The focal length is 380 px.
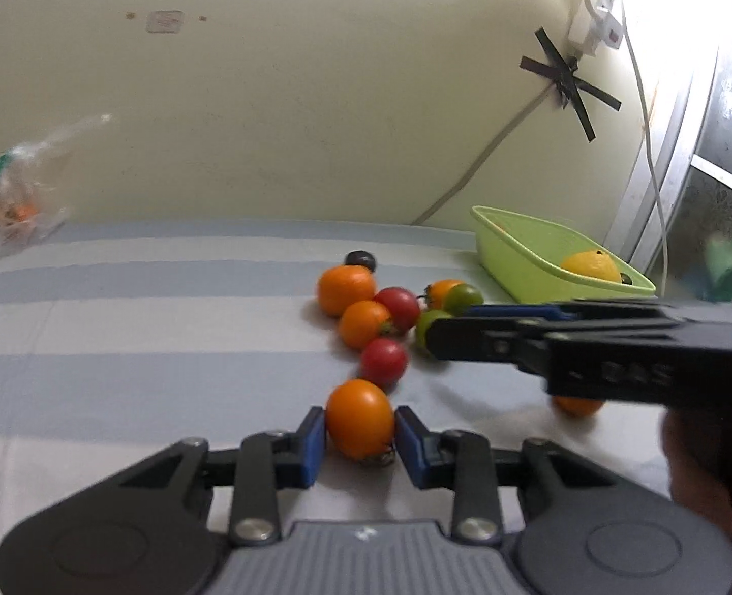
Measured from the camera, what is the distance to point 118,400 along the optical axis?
0.497 feet

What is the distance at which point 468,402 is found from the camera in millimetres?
200

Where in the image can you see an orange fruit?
[578, 405]

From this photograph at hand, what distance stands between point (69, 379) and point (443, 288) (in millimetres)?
239

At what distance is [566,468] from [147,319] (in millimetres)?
230

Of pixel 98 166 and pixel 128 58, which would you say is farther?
pixel 98 166

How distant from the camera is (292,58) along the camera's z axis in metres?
0.322

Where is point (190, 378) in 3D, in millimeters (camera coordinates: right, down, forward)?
(-90, 40, 176)

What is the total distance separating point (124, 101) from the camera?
28.2cm

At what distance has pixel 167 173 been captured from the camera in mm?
341

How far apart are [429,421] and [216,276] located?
0.609ft

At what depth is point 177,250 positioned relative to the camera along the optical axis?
0.295 m

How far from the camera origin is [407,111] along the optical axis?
0.393m

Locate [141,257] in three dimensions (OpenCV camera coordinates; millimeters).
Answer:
(-188, -37, 276)

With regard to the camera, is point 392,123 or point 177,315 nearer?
point 177,315

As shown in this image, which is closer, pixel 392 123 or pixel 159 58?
pixel 159 58

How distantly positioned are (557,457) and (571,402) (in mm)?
138

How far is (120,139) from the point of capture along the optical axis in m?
0.301

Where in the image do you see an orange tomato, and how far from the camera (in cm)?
(360, 419), 13.1 cm
